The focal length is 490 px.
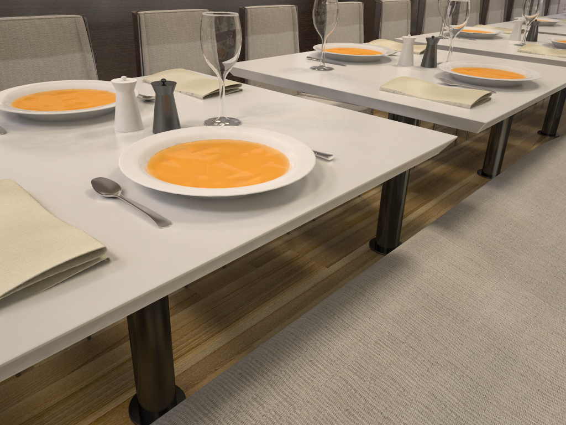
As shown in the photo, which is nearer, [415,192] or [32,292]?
[32,292]

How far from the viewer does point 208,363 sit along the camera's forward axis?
1.46m

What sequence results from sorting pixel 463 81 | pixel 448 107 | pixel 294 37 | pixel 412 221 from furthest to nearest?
pixel 294 37 > pixel 412 221 > pixel 463 81 > pixel 448 107

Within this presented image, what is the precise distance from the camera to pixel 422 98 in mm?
1349

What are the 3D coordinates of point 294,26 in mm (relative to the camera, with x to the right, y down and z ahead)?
(60, -836, 2483)

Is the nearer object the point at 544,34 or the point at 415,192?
the point at 415,192

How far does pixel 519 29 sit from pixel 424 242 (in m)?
1.97

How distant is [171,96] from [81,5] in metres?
2.12

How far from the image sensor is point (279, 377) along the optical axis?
0.75m

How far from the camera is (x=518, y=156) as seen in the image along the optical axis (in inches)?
126

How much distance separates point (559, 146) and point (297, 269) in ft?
3.52

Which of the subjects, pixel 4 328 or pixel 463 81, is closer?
pixel 4 328

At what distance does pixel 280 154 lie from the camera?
863 millimetres

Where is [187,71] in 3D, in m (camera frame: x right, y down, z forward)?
(-0.29, -0.36, 1.48)

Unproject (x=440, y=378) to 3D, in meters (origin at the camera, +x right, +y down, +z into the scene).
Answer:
(0.26, 0.31, 0.81)

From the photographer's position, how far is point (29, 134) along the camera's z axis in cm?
97

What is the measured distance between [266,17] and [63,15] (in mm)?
971

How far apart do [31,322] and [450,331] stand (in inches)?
28.0

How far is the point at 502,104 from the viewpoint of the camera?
132cm

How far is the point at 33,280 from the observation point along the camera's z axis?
511 millimetres

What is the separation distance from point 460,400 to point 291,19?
2.08 metres

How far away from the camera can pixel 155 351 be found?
118cm

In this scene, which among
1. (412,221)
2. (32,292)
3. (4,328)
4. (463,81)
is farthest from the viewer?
(412,221)
